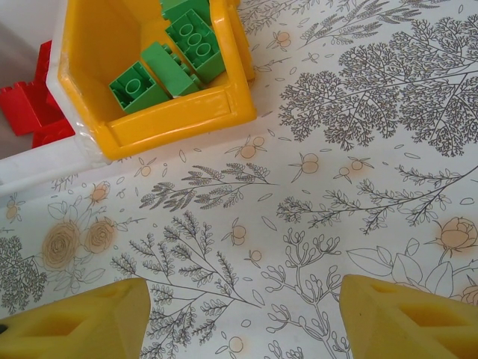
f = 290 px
Which half of the picture would contain the part of the yellow container at (107, 34), left or right, after a flip that keeps the left and right edges where they are? Left.
Measured horizontally, which side edge of the photo is a shorter distance from the yellow container at (107, 34): right or left? Left.
